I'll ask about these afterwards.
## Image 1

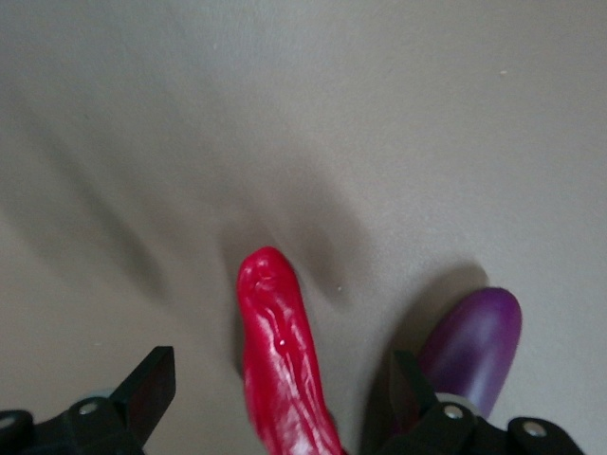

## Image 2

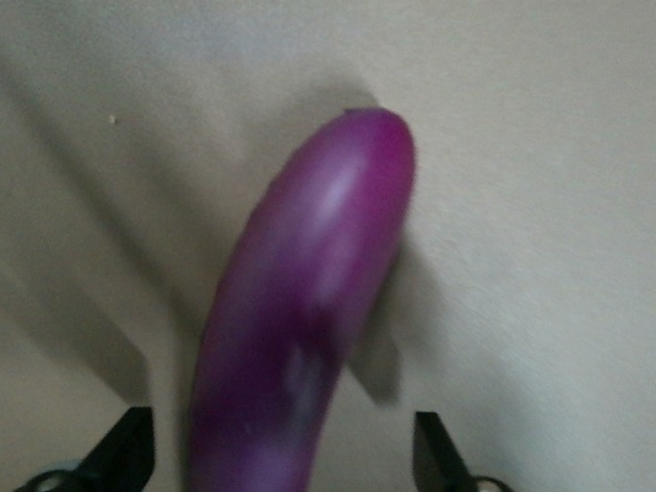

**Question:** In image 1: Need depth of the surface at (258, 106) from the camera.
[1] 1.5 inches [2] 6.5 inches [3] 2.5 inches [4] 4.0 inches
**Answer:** [2]

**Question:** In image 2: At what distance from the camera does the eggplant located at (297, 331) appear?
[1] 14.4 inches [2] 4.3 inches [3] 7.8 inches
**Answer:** [2]

